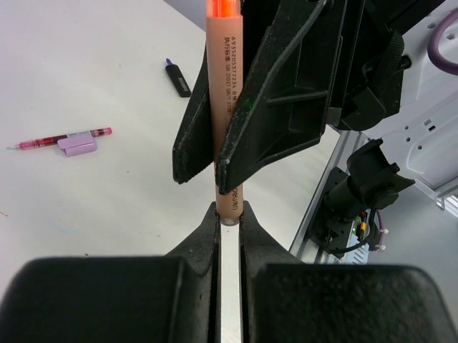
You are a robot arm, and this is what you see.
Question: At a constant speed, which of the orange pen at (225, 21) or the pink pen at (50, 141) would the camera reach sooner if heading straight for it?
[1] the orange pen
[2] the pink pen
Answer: 1

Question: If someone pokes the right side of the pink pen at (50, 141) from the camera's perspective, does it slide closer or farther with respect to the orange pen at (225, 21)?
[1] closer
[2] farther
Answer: 2

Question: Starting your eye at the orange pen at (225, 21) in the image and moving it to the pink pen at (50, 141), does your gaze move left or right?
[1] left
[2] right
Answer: 1

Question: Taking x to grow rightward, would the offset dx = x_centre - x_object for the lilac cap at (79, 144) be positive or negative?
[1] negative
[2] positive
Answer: 2

